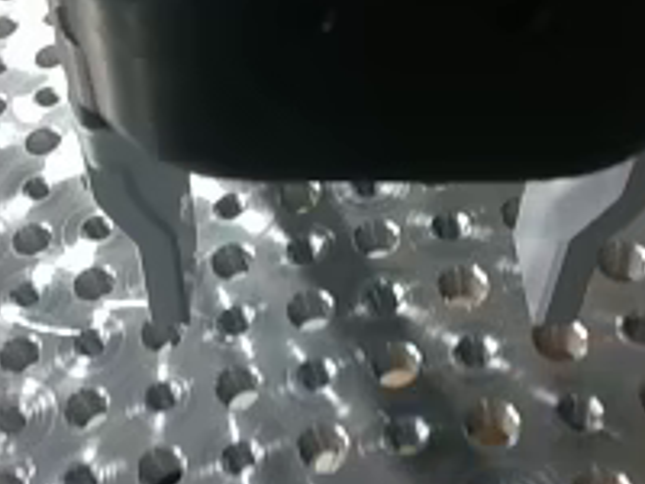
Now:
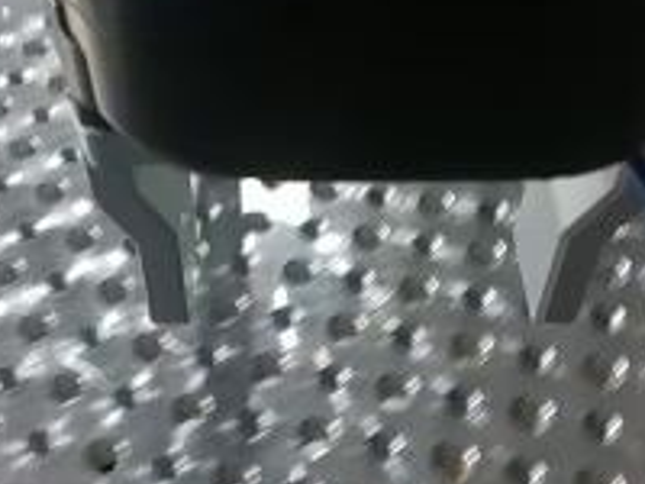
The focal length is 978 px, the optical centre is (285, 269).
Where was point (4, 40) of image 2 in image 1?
out of view
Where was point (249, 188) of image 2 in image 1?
hidden
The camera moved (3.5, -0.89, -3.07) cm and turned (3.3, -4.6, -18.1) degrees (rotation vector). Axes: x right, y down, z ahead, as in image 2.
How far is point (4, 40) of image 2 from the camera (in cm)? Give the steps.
In image 1: out of view, so can't triangulate
Depth ≈ 30.4 cm
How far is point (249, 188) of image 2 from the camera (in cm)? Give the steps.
In image 1: hidden, so can't triangulate
Depth ≈ 25.5 cm
